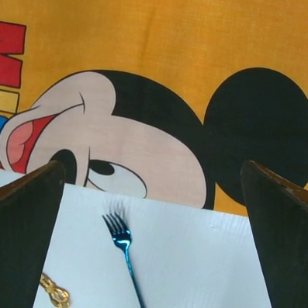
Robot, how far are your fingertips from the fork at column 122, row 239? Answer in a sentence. The fork at column 122, row 239 lies roughly 26.7 cm from the fingertips.
